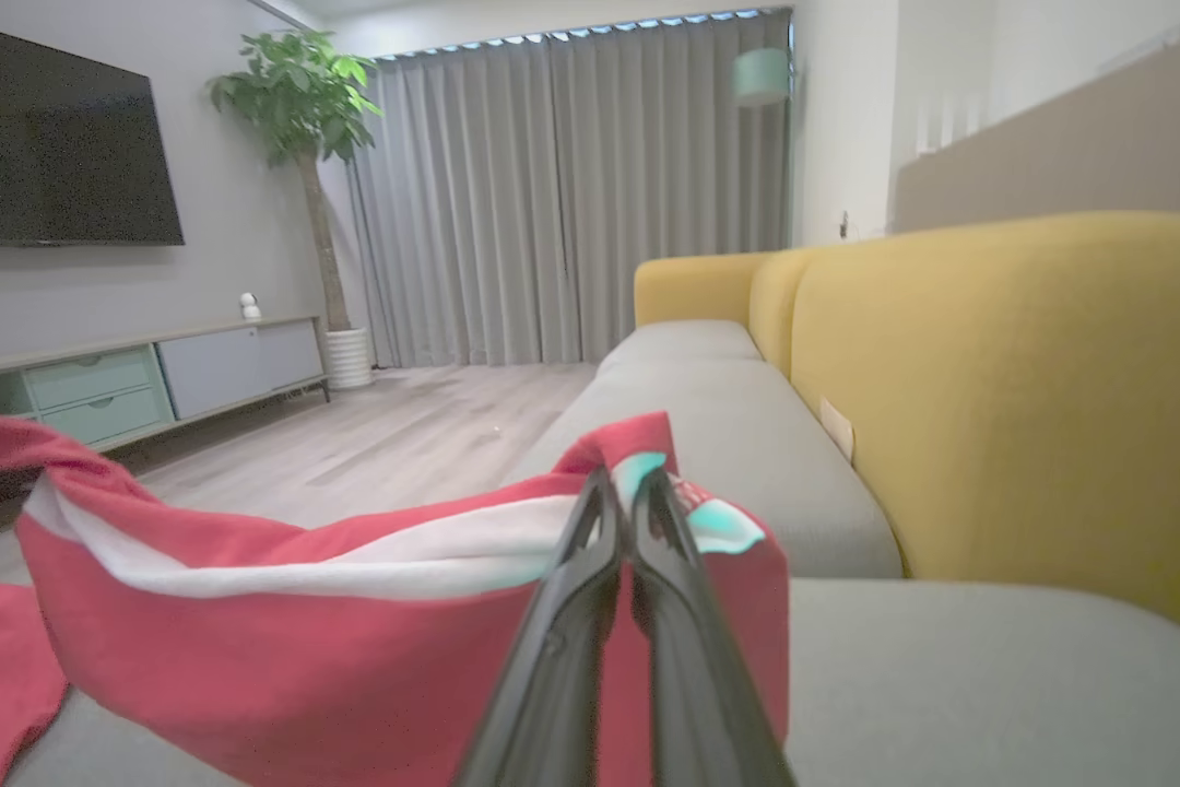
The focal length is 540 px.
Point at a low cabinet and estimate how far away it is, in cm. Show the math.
Location: (140, 376)
Edges: (111, 343), (126, 443)
Size in the image = sqrt((126 - 111)**2 + (443 - 343)**2) = 101 px
Physical size ~ 36.6 cm
Depth = focal length * physical size / size in the image = 540 * 36.6 / 101 = 195.7 cm
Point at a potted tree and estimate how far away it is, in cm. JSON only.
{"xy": [297, 108], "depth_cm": 279.2}
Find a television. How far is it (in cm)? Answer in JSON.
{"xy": [42, 143], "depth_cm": 182.2}
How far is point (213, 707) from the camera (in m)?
0.136
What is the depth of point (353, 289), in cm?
371.7
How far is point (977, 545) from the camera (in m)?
0.558
